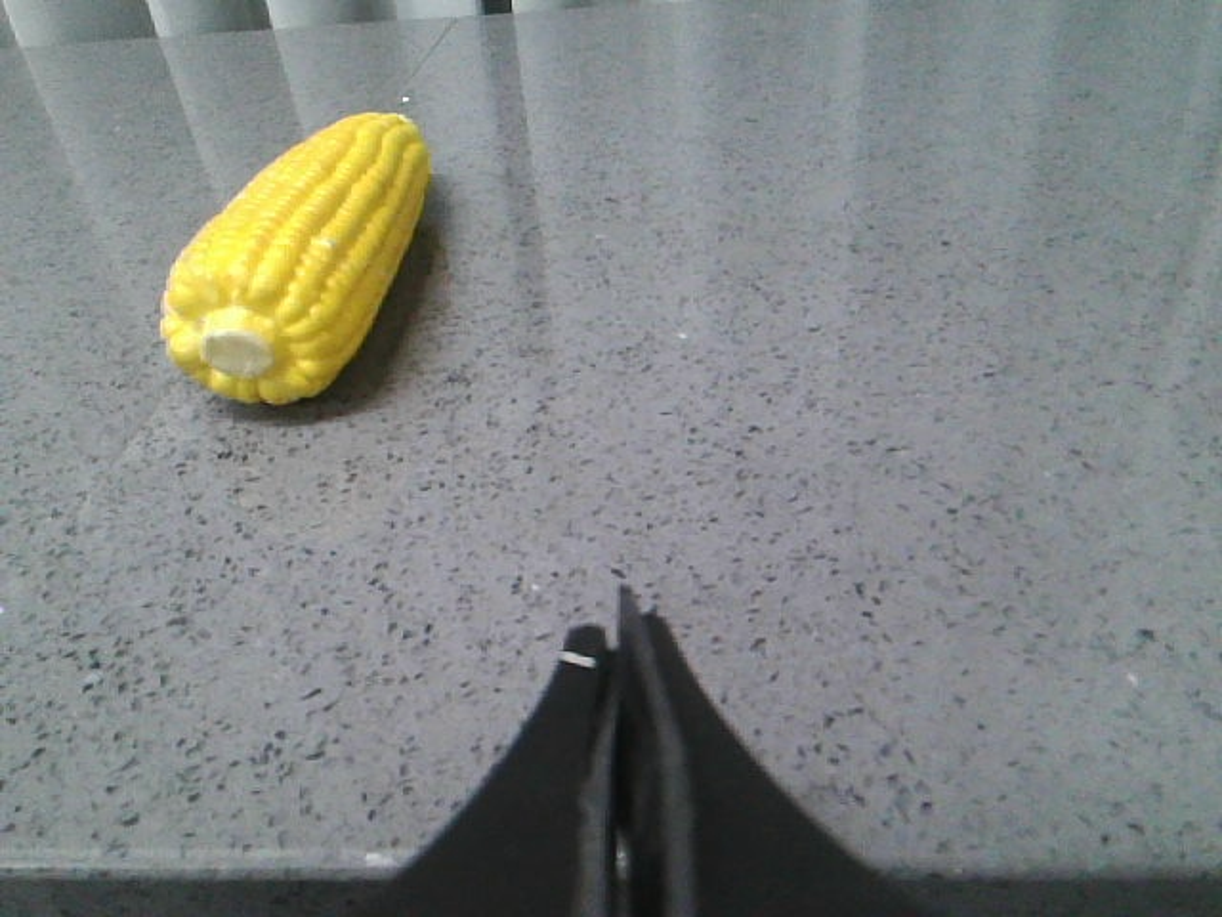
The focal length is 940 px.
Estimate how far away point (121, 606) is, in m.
0.201
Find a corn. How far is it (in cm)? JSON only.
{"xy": [304, 256], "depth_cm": 24.4}
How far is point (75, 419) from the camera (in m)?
0.265
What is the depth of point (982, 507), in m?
0.206
